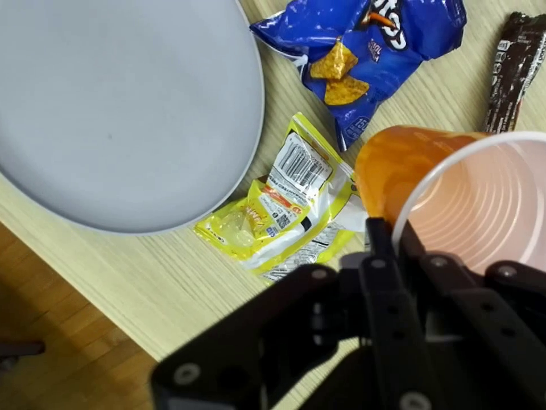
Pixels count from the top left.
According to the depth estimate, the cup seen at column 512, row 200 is 184 mm from the camera.
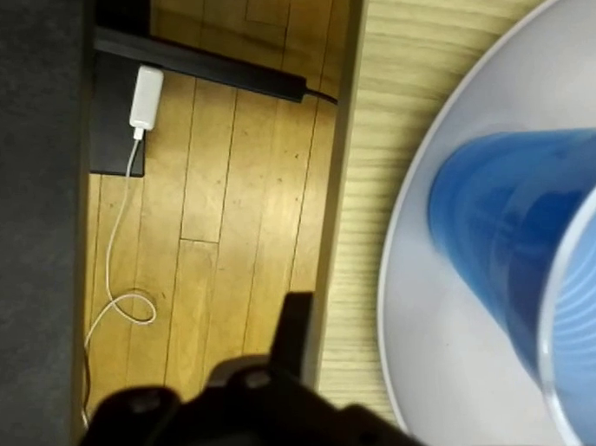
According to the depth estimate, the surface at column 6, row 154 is 180 mm from the camera.
